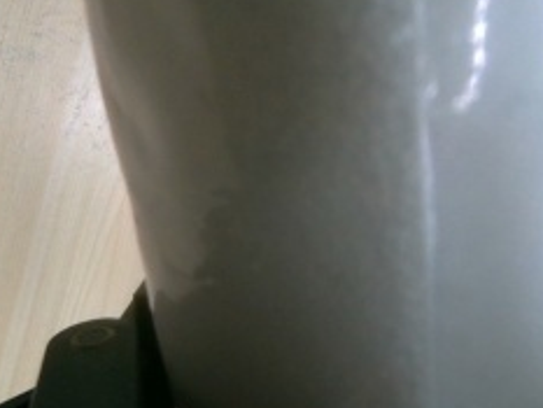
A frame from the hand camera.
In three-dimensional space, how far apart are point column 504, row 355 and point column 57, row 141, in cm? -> 22 centimetres
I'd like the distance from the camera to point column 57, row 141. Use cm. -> 24 centimetres
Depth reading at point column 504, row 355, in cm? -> 6 centimetres
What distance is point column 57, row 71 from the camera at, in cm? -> 23 centimetres
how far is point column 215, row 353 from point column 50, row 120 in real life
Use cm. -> 19 centimetres
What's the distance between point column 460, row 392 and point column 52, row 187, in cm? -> 23 centimetres
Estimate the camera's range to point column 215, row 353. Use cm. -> 7 centimetres
